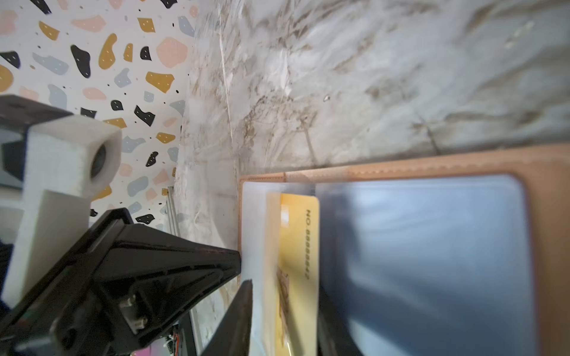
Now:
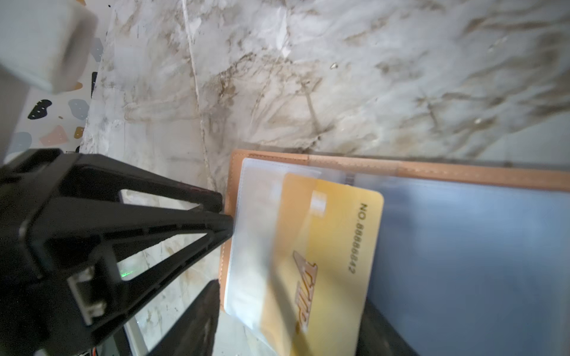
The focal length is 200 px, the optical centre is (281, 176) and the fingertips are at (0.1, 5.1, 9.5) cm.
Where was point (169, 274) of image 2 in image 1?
[190, 301]
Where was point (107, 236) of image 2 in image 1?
[139, 278]
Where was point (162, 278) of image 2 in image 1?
[185, 304]
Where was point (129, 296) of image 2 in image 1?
[163, 315]
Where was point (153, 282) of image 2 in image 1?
[179, 306]
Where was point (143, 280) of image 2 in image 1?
[173, 305]
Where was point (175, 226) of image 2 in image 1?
[189, 267]
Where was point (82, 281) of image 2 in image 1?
[128, 306]
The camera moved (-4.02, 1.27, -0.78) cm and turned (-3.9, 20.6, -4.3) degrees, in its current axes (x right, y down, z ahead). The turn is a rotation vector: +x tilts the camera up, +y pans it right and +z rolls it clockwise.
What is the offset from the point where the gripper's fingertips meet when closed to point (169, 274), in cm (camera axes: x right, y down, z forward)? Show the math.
In image 1: (190, 301)
Lens distortion: small
With the camera's turn undone = (190, 301) rotated by (3.9, -20.6, 4.3) degrees = (76, 304)
Disparity in x = 76 - 169 = -93 px
Pixels from centre = 76 - 281 = -205 px
Depth = (focal length · move right - pixels from centre · move ahead) / disparity = (200 · (-4.02) - (-205) · (-0.78)) / (-93) = (-804 - 159.9) / (-93) = -963.9 / (-93) = 10.4 cm
Right of the camera ≈ -5.8 cm
Down from the camera ≈ 4.8 cm
Offset = (right, down, depth) - fingertips = (-5.8, 4.8, 10.4) - (0.1, 5.1, 9.5) = (-5.9, -0.3, 0.9) cm
Would closing now pinch that exact spot? no
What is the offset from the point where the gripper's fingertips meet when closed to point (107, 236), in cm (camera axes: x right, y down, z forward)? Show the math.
In image 1: (139, 278)
Lens distortion: small
With the camera's turn undone = (139, 278) rotated by (3.9, -20.6, 4.3) degrees = (-16, 284)
Disparity in x = -16 - 107 = -123 px
Pixels from centre = -16 - 281 = -297 px
Depth = (focal length · move right - pixels from centre · move ahead) / disparity = (200 · (-4.02) - (-297) · (-0.78)) / (-123) = (-804 - 231.66) / (-123) = -1035.66 / (-123) = 8.4 cm
Right of the camera = (x - centre x) · depth / focal length = (107 - 281) · 8.4 / 200 = -7.3 cm
Down from the camera = (y - centre y) · depth / focal length = (236 - 176) · 8.4 / 200 = 2.5 cm
Offset = (right, down, depth) - fingertips = (-7.3, 2.5, 8.4) - (0.1, 5.1, 9.5) = (-7.4, -2.6, -1.1) cm
Would closing now pinch that exact spot? no
